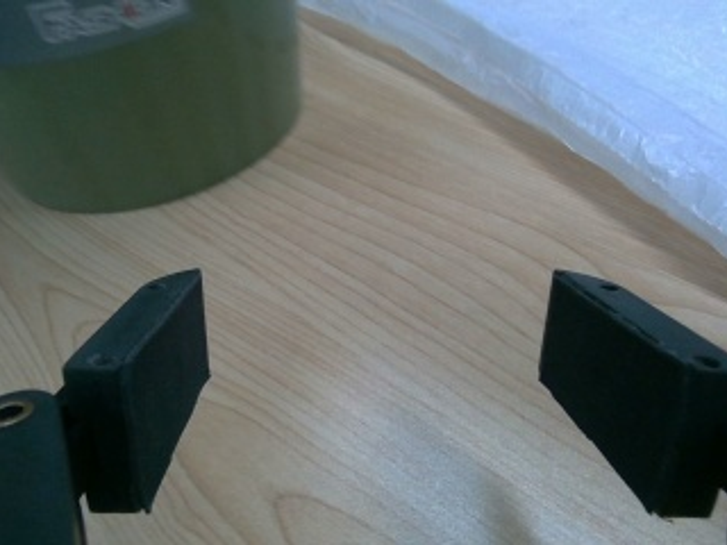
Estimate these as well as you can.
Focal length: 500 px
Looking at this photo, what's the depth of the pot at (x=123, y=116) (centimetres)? About 18.2 cm.
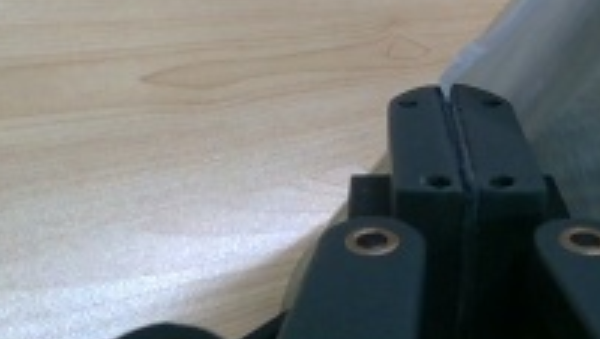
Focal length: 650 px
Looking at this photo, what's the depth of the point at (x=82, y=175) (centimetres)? About 21.8 cm.
